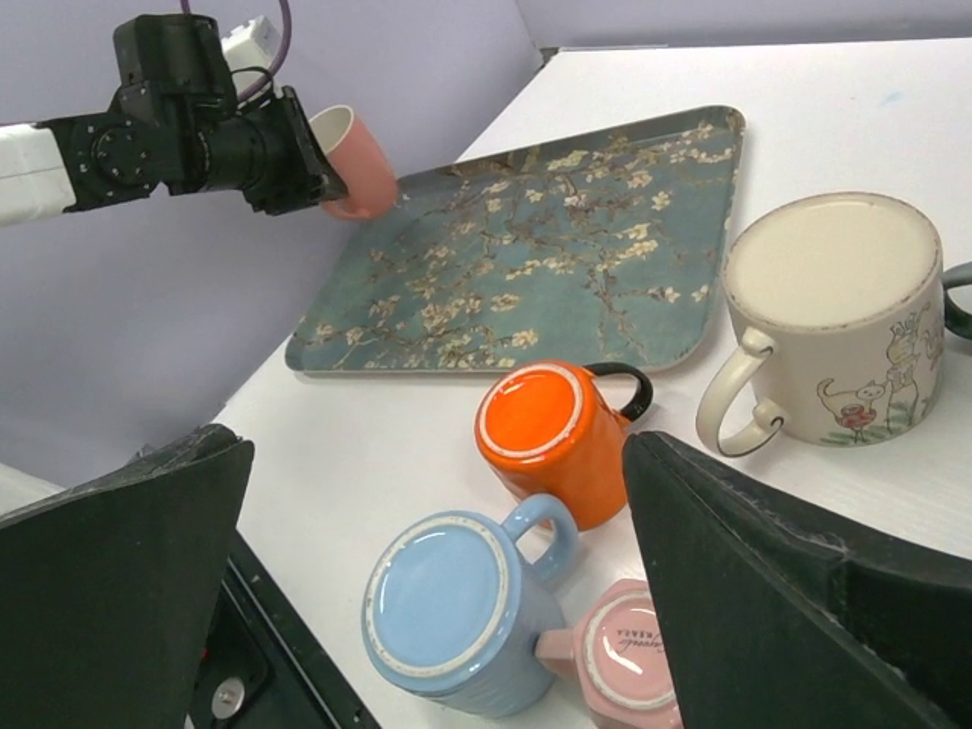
Turn this photo 90° to the right: does the blue mug at [460, 608] end up above or below the cream mug at [831, 269]? Above.
After a quarter turn to the right, which edge would the cream mug at [831, 269] be closer to, the bottom or top? Bottom.
Trimming the picture strip by strip from its top, does the blue mug at [460, 608] survive longer than the orange mug at [550, 429]? Yes.
If the image is revealed gradually from the bottom up, which of the cream mug at [831, 269] or the blue mug at [460, 608] appears first? The blue mug.
Suppose a check flags an error unless the orange mug at [550, 429] sits right of the gripper from the camera's view. Would the check pass? Yes.
